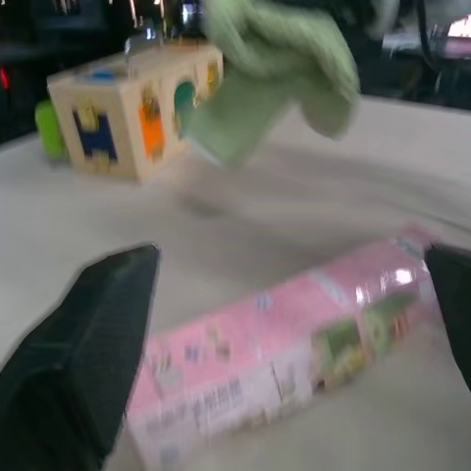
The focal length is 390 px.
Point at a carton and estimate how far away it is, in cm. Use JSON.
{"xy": [283, 344], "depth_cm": 21.5}
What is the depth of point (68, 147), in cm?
50.9
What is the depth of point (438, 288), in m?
0.097
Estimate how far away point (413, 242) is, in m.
0.287
